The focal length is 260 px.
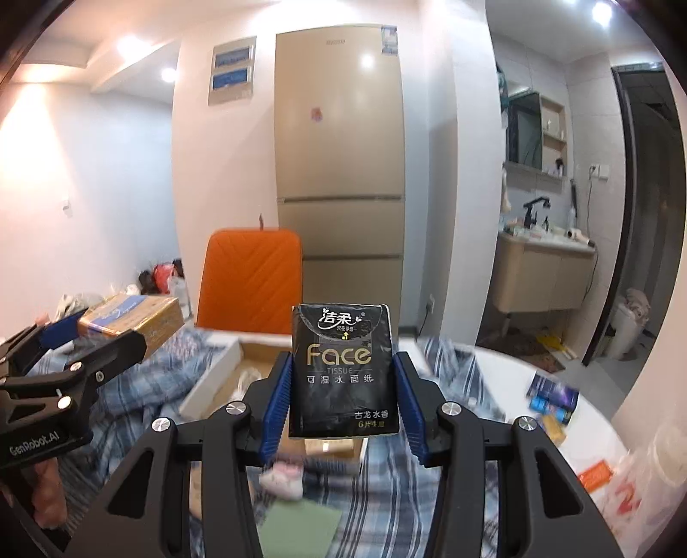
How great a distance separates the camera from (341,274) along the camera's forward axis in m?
1.120

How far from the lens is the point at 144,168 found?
2217 millimetres

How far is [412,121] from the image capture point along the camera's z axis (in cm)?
129.1

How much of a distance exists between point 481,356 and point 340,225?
76.4 cm

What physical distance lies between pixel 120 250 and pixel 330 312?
10.572ft

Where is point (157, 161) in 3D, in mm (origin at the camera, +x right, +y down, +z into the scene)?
(-2291, -1583, 2375)

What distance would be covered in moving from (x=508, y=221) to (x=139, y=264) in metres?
3.572

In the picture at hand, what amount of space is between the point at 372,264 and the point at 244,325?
0.589 m

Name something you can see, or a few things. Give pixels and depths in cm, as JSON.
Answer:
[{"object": "black tissue pack", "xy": [343, 371], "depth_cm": 11.2}, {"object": "bench", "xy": [507, 368], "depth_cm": 39.7}]

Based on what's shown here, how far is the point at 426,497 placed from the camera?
20.8 cm

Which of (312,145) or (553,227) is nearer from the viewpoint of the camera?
(312,145)

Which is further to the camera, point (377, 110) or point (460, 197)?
point (460, 197)

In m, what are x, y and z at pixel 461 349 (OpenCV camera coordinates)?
(0.213, 0.108, 0.433)

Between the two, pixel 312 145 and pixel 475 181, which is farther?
pixel 475 181

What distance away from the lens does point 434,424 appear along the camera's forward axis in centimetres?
6.8

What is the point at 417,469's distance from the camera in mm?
234

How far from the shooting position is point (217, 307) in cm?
74.9

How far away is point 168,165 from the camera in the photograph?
256.1cm
